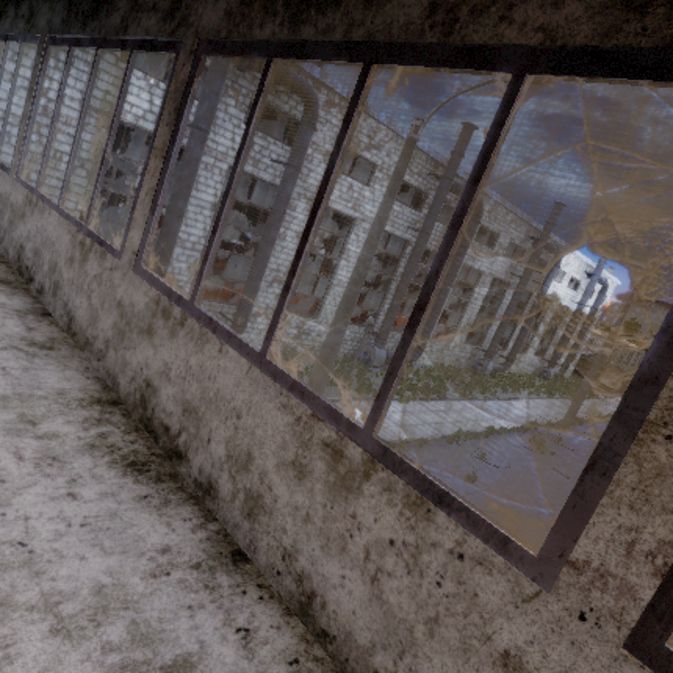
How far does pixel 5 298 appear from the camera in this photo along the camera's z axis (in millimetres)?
4210

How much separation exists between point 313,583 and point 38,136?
604 inches

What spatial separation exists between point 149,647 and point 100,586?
319 mm

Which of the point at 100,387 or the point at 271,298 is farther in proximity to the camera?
the point at 271,298

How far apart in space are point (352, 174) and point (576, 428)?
25928mm

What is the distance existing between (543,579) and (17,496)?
2103 millimetres

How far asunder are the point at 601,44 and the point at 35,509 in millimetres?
2715

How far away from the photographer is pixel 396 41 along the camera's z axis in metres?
2.05

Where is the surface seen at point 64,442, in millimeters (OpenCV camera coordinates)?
(-1466, 571, 2632)

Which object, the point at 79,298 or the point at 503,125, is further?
the point at 79,298

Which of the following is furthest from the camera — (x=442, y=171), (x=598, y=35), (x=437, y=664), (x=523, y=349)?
(x=523, y=349)

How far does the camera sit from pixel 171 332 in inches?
117

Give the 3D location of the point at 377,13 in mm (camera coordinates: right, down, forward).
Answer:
(172, -1371, 2130)

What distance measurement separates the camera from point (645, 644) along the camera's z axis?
4.47 ft

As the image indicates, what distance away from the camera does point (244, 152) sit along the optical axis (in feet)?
8.81

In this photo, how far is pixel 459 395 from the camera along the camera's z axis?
28513mm

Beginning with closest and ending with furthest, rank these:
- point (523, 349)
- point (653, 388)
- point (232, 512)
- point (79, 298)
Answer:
point (653, 388) < point (232, 512) < point (79, 298) < point (523, 349)

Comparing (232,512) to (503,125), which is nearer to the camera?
(503,125)

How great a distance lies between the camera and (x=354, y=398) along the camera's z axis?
2043cm

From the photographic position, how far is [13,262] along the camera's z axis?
5.10 metres

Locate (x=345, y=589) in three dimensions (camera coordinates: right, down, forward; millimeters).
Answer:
(29, 994, 1976)

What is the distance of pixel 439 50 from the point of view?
1923mm

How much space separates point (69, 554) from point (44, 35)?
5.48 meters
